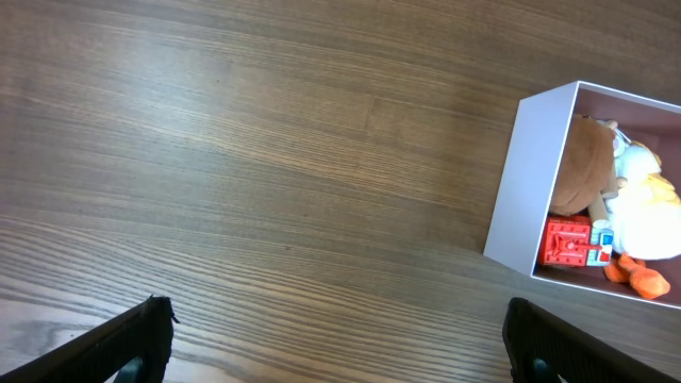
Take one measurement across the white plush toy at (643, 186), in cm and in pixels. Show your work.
Physical size: about 12.6 cm
Edges: (643, 146), (643, 259)
Size in pixels = 259 - 146 = 113 px
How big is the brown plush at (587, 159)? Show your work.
Physical size: about 9.3 cm
Edges: (574, 212), (597, 122)
Size in pixels = sqrt((597 - 574)^2 + (212 - 122)^2) = 93 px
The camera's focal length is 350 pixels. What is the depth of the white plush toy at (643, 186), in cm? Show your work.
Distance = focal length * physical size / size in pixels = 350 * 12.6 / 113 = 39.0 cm
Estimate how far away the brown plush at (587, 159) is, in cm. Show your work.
Distance = focal length * physical size / size in pixels = 350 * 9.3 / 93 = 35.0 cm
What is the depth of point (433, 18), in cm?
39.8
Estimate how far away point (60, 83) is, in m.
0.370
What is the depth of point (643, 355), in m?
0.443
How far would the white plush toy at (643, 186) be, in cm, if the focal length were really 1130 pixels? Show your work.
Distance = focal length * physical size / size in pixels = 1130 * 12.6 / 113 = 126.0 cm
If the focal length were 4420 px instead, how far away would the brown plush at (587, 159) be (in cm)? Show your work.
Distance = focal length * physical size / size in pixels = 4420 * 9.3 / 93 = 442.0 cm
